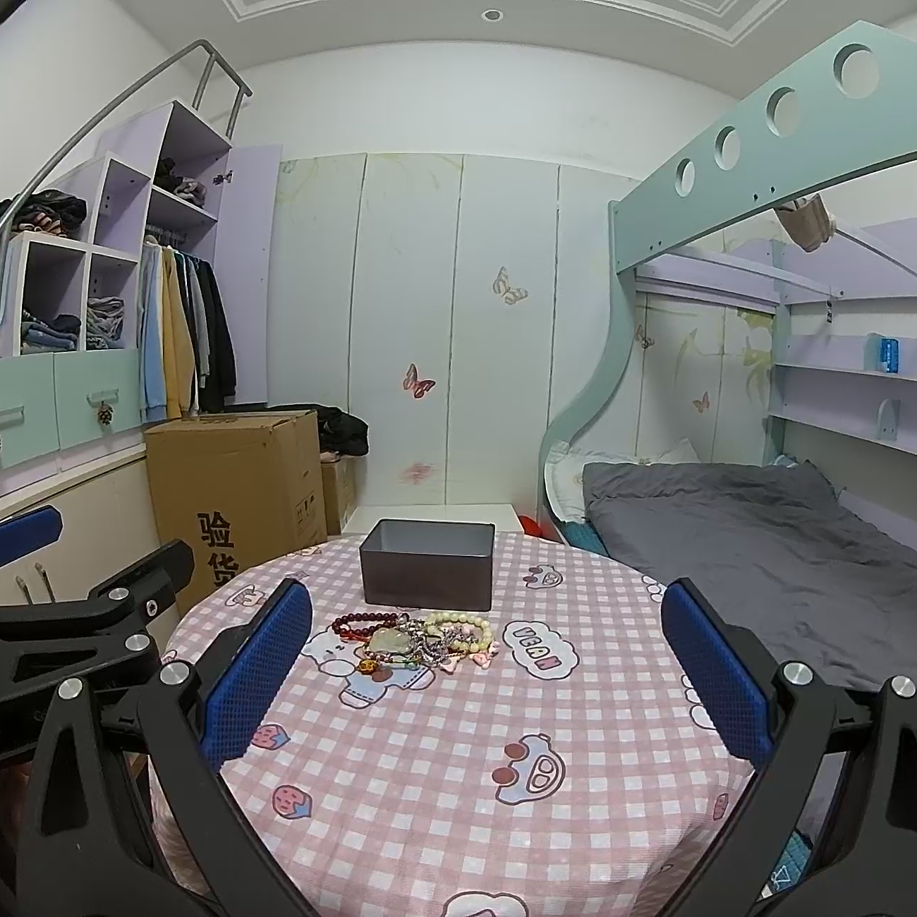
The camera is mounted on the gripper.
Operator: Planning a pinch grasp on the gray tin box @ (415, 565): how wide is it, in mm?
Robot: 140 mm
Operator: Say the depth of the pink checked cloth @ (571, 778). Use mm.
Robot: 231 mm
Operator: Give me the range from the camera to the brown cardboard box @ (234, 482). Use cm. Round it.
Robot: 95 cm
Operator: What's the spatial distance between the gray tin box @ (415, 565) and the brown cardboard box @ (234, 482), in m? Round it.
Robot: 0.75 m
